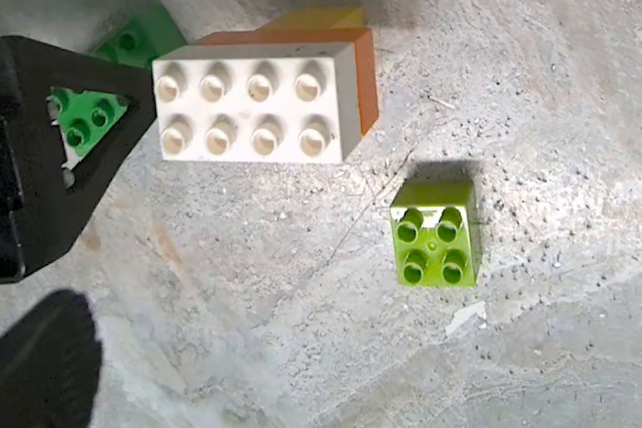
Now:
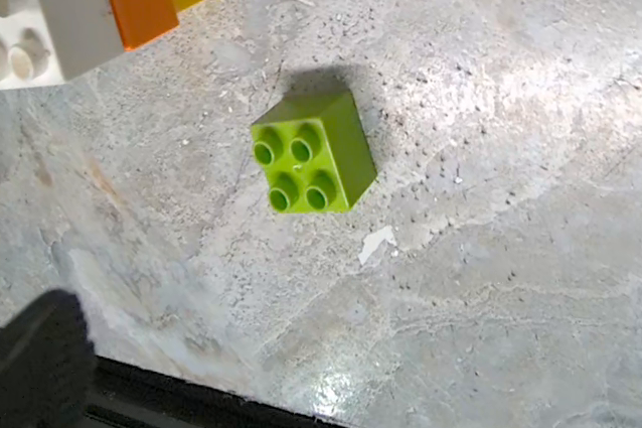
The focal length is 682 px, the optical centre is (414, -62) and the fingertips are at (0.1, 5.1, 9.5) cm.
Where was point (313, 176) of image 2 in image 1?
[446, 254]
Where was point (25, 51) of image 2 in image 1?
[319, 134]
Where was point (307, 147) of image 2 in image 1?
[453, 229]
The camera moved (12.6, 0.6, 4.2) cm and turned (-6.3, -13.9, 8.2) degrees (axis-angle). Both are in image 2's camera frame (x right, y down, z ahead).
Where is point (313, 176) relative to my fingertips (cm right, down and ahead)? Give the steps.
In image 1: (446, 254)
Lens distortion: small
Without the rotation = (446, 254) rotated by (6.3, 13.9, -8.2) degrees = (652, 160)
Parallax in x = 652 - 313 = 339 px
Pixels from centre = 652 - 414 = 238 px
Depth = (focal length * move right - pixels from centre * move ahead) / parallax = (682 * 12.6 - 238 * 4.2) / 339 = (8593.2 - 999.6) / 339 = 7593.6 / 339 = 22.4 cm
Right of the camera: about -3.3 cm
Down from the camera: about 7.3 cm
Offset = (right, down, depth) - fingertips = (-3.3, 7.3, 22.4) - (0.1, 5.1, 9.5) = (-3.4, 2.2, 12.9) cm
Would closing now pinch that exact spot? no
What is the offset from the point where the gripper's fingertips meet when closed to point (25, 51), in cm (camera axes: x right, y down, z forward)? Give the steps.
In image 1: (319, 134)
Lens distortion: small
Without the rotation = (319, 134) rotated by (6.3, 13.9, -8.2) degrees = (508, 54)
Parallax in x = 508 - 25 = 483 px
Pixels from centre = 508 - 414 = 94 px
Depth = (focal length * move right - pixels from centre * move ahead) / parallax = (682 * 12.6 - 94 * 4.2) / 483 = (8593.2 - 394.8) / 483 = 8198.4 / 483 = 17.0 cm
Right of the camera: about -9.7 cm
Down from the camera: about 2.6 cm
Offset = (right, down, depth) - fingertips = (-9.7, 2.6, 17.0) - (0.1, 5.1, 9.5) = (-9.8, -2.5, 7.5) cm
Would closing now pinch that exact spot? no
